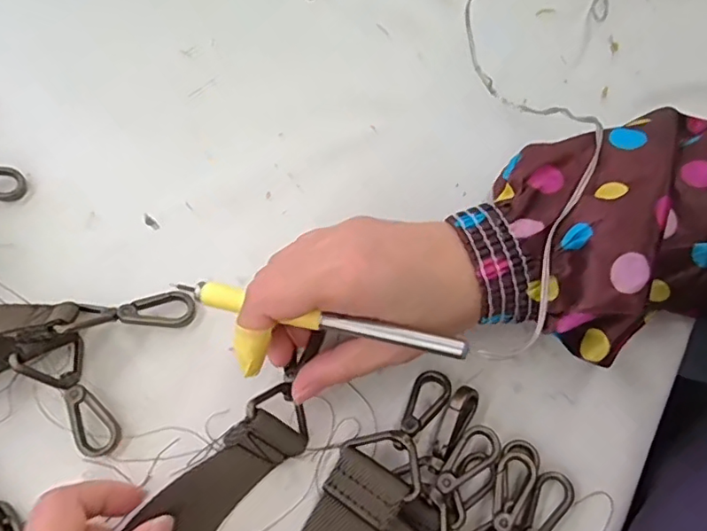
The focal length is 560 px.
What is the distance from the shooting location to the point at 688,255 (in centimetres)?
24.5

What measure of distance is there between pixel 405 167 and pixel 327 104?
0.218 feet

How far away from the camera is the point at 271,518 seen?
27.7cm

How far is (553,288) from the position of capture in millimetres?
254

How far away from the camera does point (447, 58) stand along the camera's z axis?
14.01 inches

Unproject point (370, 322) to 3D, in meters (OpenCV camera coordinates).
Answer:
(0.008, 0.025, 0.250)

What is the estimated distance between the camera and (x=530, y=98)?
0.348 meters

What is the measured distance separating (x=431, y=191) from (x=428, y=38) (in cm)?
11.1

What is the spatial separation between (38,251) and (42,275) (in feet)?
0.057

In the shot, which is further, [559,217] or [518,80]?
[518,80]

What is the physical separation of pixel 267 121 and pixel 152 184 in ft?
0.254

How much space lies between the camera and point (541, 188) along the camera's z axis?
267mm

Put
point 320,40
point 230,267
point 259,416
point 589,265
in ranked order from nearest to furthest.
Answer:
point 589,265, point 259,416, point 230,267, point 320,40

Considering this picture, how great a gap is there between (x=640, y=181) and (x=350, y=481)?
190 millimetres

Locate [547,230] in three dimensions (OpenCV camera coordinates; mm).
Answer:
(91, -17, 256)

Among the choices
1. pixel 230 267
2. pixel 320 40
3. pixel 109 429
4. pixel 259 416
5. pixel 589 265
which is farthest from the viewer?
pixel 320 40

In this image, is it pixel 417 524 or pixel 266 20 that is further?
pixel 266 20

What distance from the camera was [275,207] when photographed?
0.337 metres

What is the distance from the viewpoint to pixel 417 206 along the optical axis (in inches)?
13.09

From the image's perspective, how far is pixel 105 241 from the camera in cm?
33.5

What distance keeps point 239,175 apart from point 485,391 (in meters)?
0.190

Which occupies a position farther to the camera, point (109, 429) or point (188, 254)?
point (188, 254)

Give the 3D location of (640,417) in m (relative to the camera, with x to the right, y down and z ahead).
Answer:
(0.145, 0.077, 0.271)
